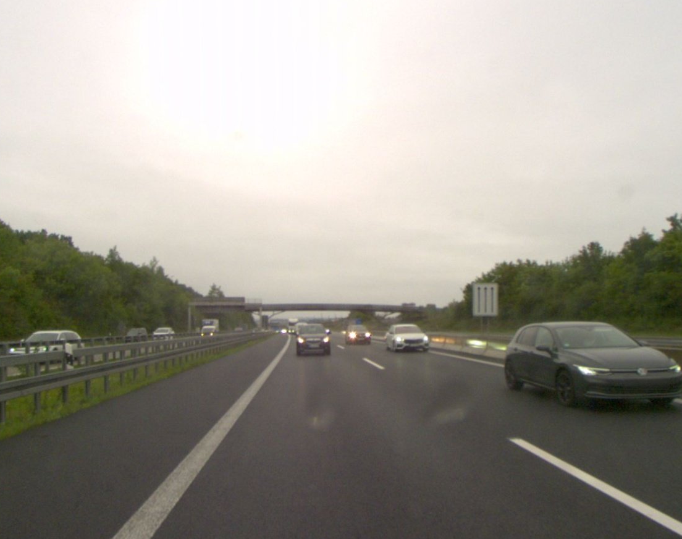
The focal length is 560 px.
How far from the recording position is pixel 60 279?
69991 mm

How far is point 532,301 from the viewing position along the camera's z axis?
78.4m

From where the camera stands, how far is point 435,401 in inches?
459

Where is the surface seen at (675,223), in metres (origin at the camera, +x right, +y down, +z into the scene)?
(31.81, -4.03, 57.54)

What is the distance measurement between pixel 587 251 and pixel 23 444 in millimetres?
72204

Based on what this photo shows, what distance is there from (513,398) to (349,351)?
68.5 feet

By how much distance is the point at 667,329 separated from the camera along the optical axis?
166 ft

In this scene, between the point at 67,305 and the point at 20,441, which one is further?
the point at 67,305

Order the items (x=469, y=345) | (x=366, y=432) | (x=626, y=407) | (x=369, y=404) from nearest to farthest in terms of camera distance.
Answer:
(x=366, y=432) → (x=626, y=407) → (x=369, y=404) → (x=469, y=345)

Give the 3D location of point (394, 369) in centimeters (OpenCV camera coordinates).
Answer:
(175, 352, 1925)

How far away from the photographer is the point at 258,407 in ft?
36.6

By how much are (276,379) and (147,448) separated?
9.37 m

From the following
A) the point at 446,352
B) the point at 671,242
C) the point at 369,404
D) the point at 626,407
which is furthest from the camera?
the point at 671,242

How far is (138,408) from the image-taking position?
37.9 feet

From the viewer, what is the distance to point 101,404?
39.6 feet

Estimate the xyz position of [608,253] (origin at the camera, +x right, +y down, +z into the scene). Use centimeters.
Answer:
(3134, -148, 6997)

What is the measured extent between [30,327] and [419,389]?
54.3 metres

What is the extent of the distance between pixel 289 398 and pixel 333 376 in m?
5.31

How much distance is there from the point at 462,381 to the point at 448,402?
3919mm

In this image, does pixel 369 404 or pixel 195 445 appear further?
pixel 369 404

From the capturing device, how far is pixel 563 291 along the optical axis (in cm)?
7259

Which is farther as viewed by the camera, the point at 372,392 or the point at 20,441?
the point at 372,392

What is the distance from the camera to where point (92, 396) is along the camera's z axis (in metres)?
13.5
